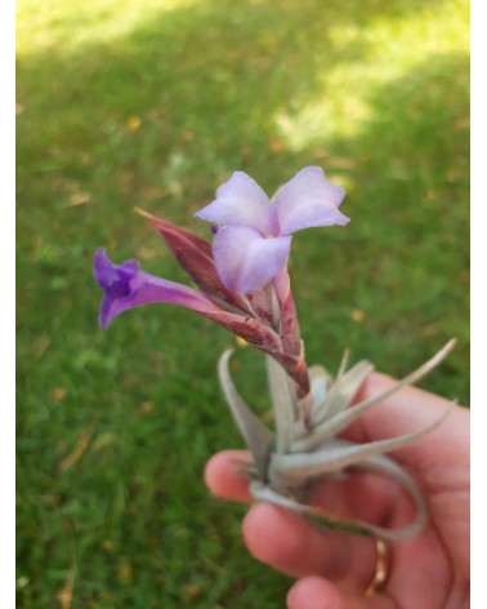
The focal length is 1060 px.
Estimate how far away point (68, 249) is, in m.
0.47
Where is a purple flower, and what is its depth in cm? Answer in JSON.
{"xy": [267, 223], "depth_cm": 22.6}
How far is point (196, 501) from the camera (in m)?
0.40
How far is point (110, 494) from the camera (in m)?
0.40
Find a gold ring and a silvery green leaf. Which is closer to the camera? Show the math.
Gold ring: at (380, 568), depth ~ 35.3 cm
Silvery green leaf: at (339, 454), depth ~ 28.8 cm
Comparison: 28.8 < 35.3
Closer: silvery green leaf
